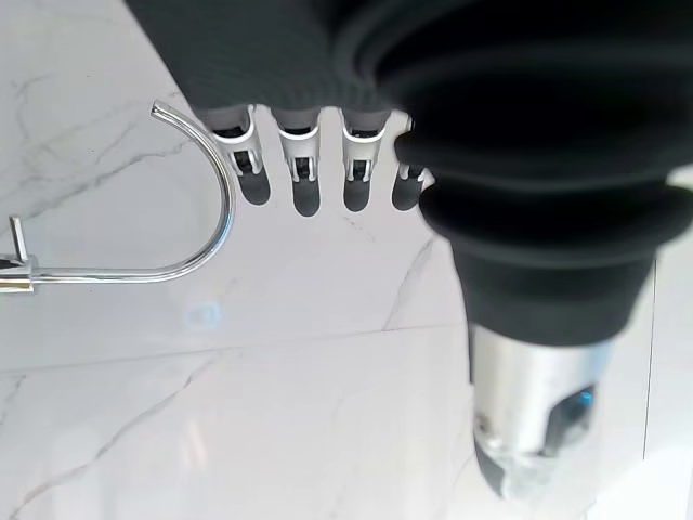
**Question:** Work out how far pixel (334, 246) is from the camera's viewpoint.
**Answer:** 678 millimeters

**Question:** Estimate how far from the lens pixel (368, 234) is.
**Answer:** 720 millimeters

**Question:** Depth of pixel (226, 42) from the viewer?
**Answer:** 66 millimeters

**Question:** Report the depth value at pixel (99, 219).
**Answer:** 488 millimeters

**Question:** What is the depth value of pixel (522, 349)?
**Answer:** 68 millimeters

